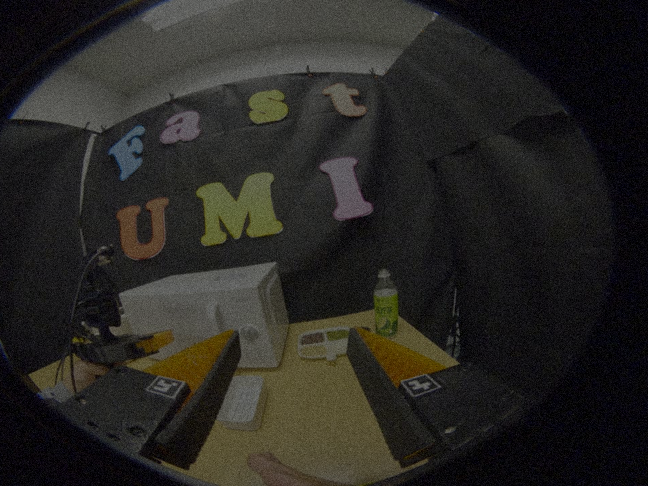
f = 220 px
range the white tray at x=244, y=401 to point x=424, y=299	82.2 cm
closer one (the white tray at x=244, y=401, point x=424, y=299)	the white tray at x=244, y=401
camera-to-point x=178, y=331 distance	38.8 cm
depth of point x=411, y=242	85.7 cm
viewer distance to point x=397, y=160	86.7 cm
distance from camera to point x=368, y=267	85.9 cm
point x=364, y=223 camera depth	86.2 cm
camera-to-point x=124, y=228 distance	67.9 cm
